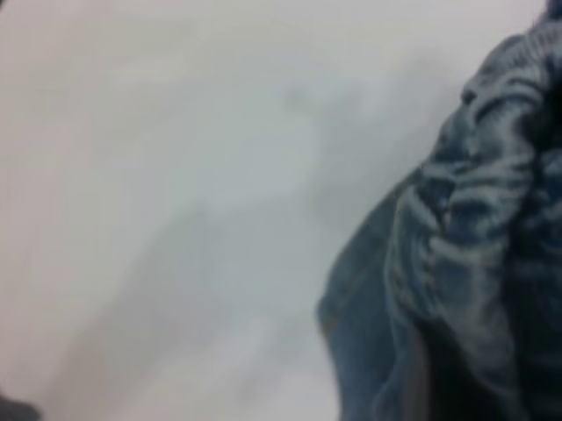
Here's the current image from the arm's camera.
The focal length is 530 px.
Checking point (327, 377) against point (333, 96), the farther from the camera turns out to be point (333, 96).
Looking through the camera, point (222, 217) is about 0.32 m away.
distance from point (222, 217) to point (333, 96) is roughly 0.09 m
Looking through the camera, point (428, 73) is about 0.26 m away.
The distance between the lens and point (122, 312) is 0.34 m.
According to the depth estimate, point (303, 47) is 0.32 m from the camera.
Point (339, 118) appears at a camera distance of 0.29 m.
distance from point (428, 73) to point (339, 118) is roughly 0.05 m
